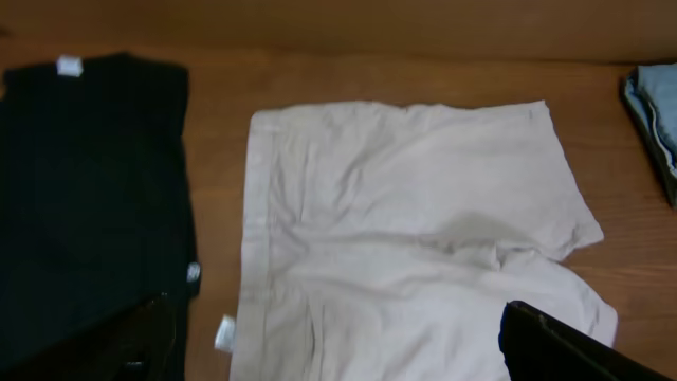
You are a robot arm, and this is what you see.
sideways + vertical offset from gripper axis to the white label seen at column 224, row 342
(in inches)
Left by 6.2 inches / down by 12.6 inches.
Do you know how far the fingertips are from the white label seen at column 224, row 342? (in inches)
Roughly 17.3 inches.
